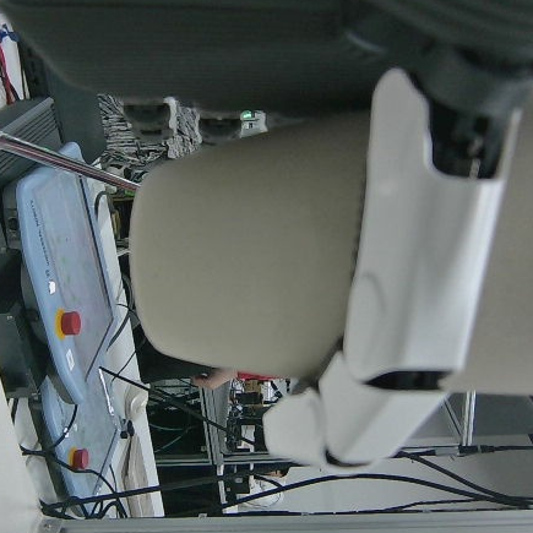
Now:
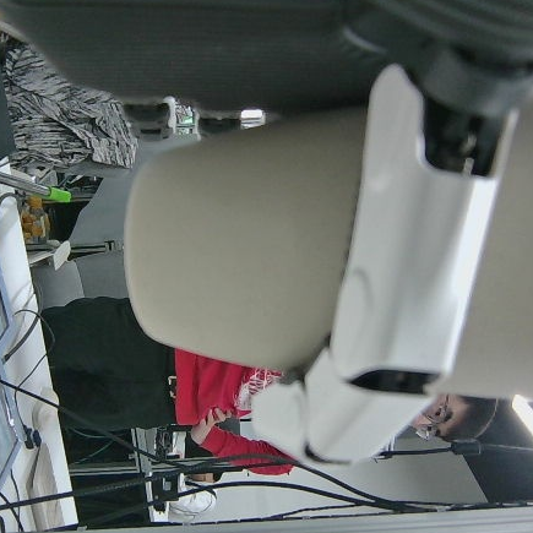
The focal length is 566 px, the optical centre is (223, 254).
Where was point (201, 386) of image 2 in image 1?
hidden
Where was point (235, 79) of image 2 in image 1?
on the gripper
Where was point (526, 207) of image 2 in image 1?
moved
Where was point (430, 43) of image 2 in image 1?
on the gripper
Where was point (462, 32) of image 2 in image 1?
on the gripper
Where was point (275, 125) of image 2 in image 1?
on the gripper
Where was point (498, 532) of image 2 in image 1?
out of view
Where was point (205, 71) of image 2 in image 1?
on the gripper
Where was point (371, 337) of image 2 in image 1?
moved
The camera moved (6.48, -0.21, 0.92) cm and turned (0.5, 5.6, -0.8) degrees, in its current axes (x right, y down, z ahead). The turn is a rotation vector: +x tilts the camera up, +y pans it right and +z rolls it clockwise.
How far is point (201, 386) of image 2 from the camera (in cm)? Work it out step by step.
Match in image 1: hidden, so can't triangulate
Depth ~ 135.9 cm
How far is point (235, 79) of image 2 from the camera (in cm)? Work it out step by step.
Match in image 1: it moves with the camera, so can't triangulate
Depth ~ 9.2 cm
